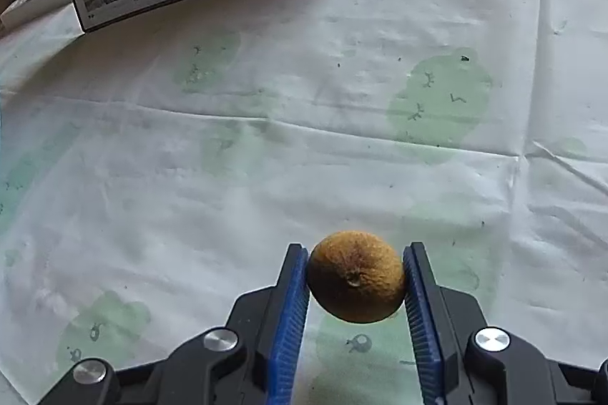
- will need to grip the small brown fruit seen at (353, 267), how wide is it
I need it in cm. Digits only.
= 2.5
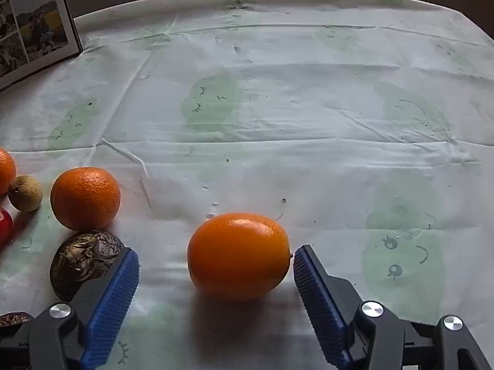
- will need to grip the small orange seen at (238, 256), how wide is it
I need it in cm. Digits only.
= 4.0
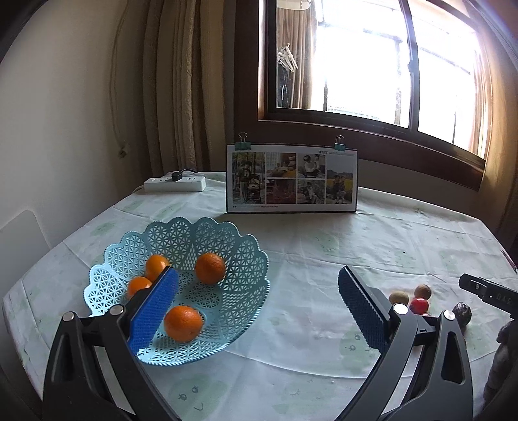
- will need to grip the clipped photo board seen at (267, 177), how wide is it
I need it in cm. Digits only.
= 13.9
